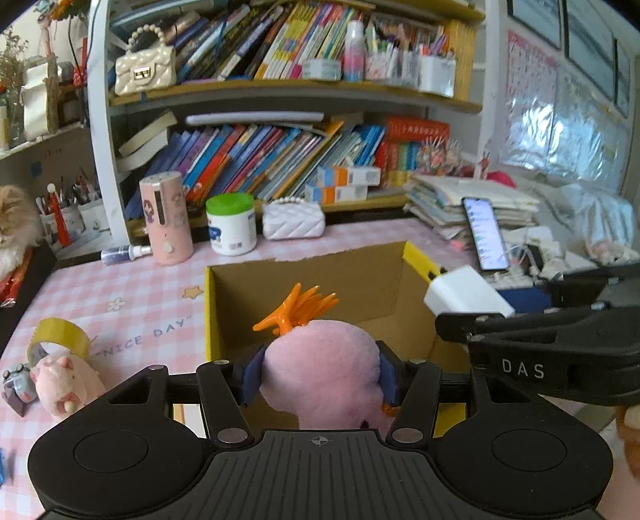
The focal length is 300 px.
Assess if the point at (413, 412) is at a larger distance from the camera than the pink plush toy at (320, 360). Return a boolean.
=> false
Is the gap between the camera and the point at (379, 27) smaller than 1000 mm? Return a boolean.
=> true
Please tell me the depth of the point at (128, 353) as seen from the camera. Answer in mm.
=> 335 mm
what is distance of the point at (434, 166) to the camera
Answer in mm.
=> 750 mm
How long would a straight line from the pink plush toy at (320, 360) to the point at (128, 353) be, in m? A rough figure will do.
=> 0.35 m
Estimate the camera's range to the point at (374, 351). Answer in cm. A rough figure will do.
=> 12 cm
